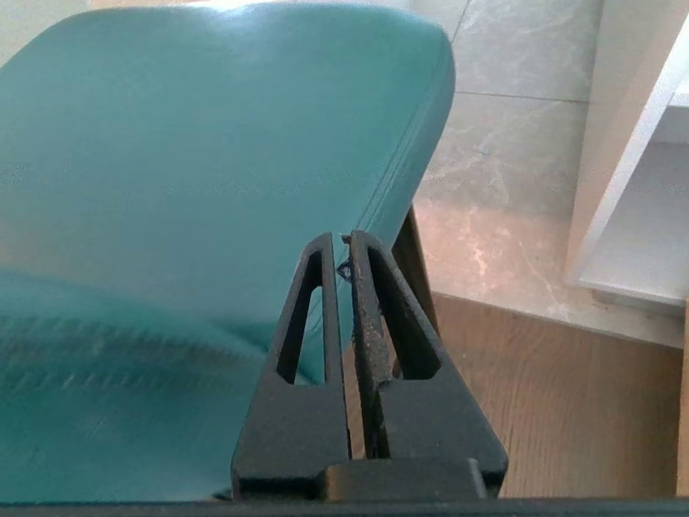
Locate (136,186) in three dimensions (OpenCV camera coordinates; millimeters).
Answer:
(-142, -49, 303)

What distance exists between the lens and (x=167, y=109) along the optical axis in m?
0.34

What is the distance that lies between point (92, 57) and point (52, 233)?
0.18m

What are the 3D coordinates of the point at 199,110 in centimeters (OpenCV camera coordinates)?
(-10.6, -10.8, 33.0)

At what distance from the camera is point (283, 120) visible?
0.31m

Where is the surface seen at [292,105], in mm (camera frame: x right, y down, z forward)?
(-37, -107, 320)

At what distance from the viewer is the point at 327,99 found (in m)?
0.32

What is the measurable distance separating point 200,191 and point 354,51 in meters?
0.16

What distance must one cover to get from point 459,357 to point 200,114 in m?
0.63

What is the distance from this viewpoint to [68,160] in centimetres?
32.3

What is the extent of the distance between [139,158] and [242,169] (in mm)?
82

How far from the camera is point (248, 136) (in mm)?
312

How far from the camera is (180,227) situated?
282 mm

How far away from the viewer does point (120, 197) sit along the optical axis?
0.986 feet

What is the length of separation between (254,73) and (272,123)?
0.187ft

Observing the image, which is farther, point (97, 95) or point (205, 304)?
point (97, 95)

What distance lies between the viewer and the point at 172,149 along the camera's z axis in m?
0.32

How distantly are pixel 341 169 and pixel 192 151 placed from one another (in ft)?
0.35

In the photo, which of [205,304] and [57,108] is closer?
[205,304]

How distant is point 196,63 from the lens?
357 mm
